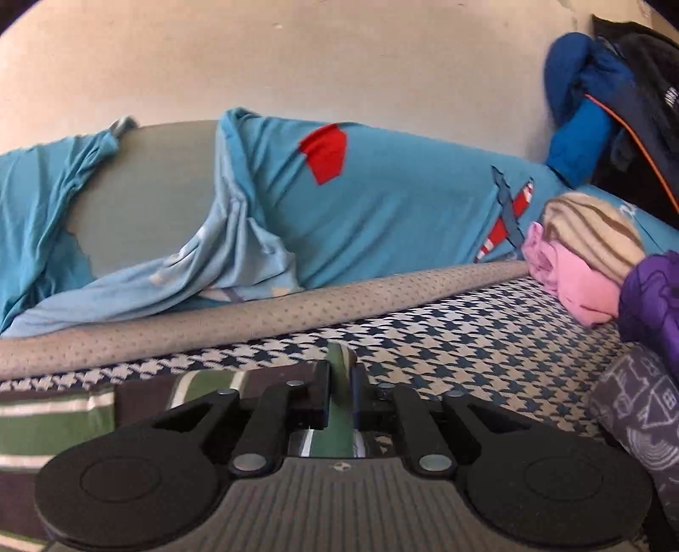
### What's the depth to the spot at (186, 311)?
approximately 9.0 in

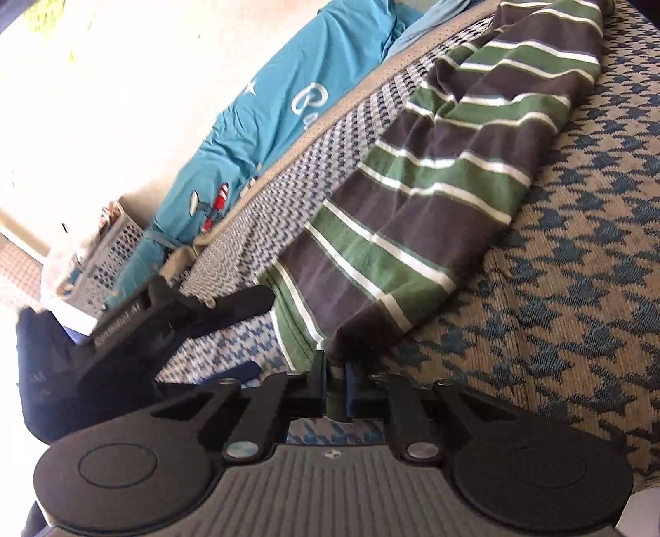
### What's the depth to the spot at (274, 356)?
approximately 9.7 in

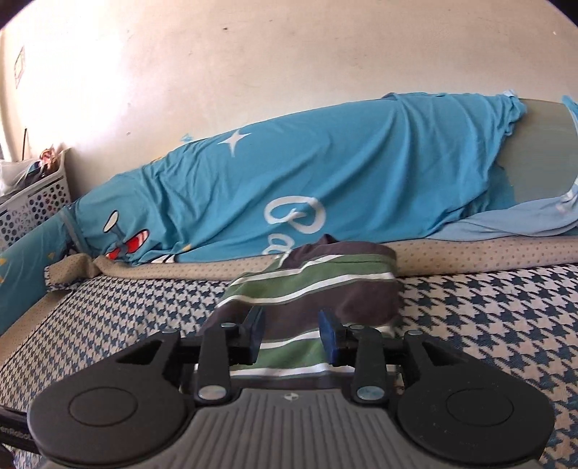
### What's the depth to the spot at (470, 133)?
approximately 8.4 in

